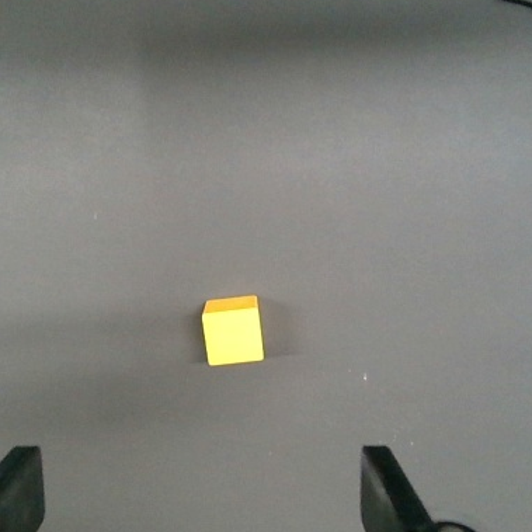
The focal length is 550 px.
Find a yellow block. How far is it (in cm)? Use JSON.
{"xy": [230, 320], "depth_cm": 48.5}
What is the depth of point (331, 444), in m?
0.56
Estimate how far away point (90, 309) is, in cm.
53.9
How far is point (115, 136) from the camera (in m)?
0.51
